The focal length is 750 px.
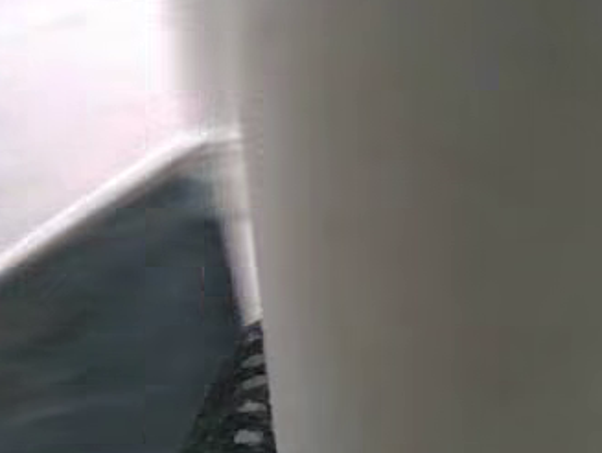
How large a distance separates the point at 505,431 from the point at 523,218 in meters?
0.02

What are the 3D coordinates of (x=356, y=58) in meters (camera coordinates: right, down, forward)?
(0.003, -0.010, 0.046)

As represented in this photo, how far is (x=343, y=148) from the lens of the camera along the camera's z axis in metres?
0.05

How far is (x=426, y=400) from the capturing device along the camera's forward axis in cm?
5.3

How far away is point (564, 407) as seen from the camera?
0.05 m

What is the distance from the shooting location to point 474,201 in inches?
1.79

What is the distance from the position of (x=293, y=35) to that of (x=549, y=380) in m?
0.03

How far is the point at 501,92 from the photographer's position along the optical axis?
0.04m

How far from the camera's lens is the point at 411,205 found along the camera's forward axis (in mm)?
47

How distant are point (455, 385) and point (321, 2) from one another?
27 millimetres

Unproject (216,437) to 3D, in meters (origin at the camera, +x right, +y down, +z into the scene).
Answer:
(-0.008, 0.019, 0.068)

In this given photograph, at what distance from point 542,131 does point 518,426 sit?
0.02m

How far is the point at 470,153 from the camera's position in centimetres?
4.4

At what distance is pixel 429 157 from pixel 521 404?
1.9 cm

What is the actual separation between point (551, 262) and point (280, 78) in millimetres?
21

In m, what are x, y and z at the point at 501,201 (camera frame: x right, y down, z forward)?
(0.012, -0.002, 0.045)

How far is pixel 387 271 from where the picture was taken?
0.05 metres

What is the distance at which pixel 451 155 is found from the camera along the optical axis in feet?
0.15
